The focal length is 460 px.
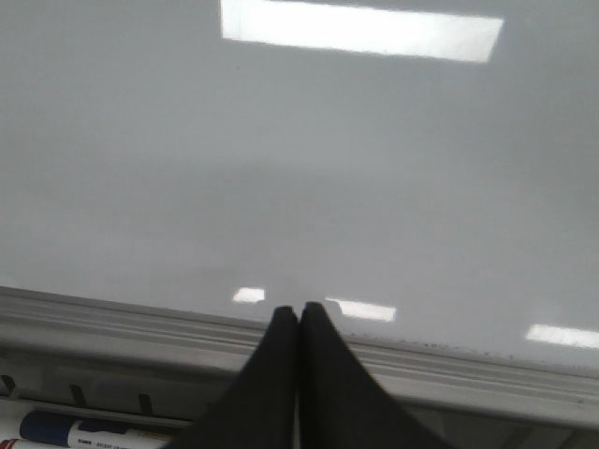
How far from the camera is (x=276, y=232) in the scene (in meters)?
0.173

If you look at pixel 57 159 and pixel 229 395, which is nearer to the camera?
pixel 229 395

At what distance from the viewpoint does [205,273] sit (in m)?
0.167

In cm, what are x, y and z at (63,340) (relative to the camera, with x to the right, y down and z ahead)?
(-8.3, 4.3, 15.9)

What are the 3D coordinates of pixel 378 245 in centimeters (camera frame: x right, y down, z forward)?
(2.9, 1.2, 17.4)

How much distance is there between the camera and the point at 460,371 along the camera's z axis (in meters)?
0.161

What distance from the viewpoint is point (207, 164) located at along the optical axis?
0.177 metres

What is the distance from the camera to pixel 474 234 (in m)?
0.178

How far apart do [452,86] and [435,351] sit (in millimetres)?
99

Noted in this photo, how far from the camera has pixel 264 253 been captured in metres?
0.170

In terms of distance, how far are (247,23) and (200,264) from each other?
0.090m

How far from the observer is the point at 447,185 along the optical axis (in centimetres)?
18.0

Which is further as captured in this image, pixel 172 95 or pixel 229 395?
pixel 172 95

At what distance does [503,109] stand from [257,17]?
0.099 meters

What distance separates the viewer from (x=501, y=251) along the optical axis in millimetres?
176

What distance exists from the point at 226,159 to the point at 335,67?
54 millimetres

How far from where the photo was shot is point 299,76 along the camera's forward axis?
174 millimetres

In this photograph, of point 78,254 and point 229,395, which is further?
point 78,254

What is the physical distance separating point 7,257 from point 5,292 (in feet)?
0.041

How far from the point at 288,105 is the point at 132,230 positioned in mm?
75

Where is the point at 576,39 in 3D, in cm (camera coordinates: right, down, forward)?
(10.2, -6.6, 17.4)
